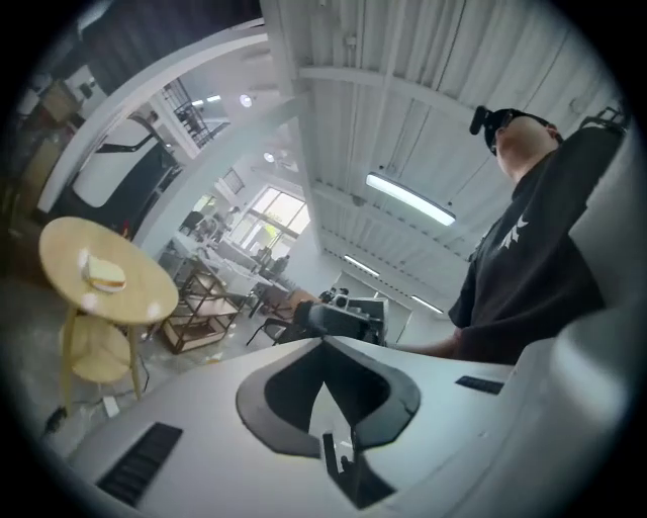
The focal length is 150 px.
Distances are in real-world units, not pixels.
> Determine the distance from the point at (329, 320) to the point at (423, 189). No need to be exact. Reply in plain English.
They're about 6 feet apart.
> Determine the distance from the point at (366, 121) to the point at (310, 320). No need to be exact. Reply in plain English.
They're about 5 feet apart.
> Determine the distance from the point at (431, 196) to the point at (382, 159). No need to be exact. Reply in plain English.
They're about 2 feet apart.
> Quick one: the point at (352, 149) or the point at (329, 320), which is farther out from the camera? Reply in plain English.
The point at (352, 149) lies farther out.
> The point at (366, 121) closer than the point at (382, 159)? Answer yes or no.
yes
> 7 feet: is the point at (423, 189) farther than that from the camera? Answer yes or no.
no
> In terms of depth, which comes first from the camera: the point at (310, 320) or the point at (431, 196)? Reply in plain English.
The point at (310, 320), I think.
